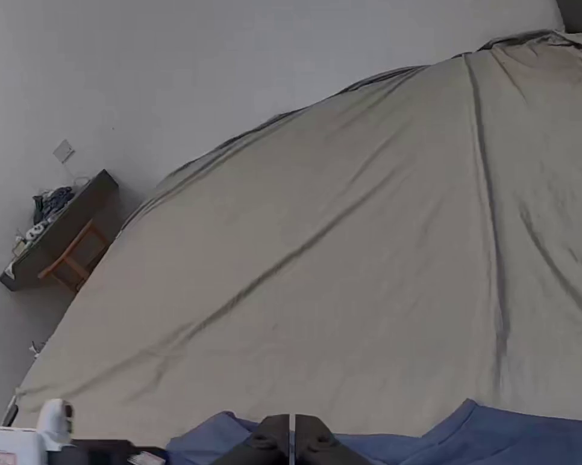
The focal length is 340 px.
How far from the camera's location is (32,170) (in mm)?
1836

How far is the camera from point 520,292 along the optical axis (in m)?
0.337

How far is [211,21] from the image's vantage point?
46.56 inches

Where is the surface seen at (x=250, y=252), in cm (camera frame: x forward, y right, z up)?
(70.1, -8.4, -4.0)

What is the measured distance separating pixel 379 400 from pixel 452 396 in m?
0.080

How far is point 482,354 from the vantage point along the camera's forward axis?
0.310 m

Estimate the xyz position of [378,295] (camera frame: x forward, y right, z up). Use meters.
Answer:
(0.449, 0.118, -0.084)

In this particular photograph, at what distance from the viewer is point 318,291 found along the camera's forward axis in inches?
20.22

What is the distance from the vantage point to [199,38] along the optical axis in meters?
1.231

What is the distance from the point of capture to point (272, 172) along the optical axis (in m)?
0.979

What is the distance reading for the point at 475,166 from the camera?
1.797 feet

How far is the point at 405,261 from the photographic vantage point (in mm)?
470

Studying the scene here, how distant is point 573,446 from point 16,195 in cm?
293.3

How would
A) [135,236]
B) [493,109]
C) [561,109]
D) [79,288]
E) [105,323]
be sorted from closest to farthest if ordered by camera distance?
1. [561,109]
2. [493,109]
3. [105,323]
4. [135,236]
5. [79,288]

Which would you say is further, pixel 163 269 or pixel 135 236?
pixel 135 236

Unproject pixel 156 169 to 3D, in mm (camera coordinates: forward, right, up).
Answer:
(1715, -703, 348)

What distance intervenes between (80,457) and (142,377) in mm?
335

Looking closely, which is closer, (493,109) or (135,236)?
(493,109)

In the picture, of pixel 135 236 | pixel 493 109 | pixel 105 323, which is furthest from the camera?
pixel 135 236

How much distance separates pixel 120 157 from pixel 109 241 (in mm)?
503

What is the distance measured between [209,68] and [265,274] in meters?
1.081

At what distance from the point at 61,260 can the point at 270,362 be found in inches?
57.48
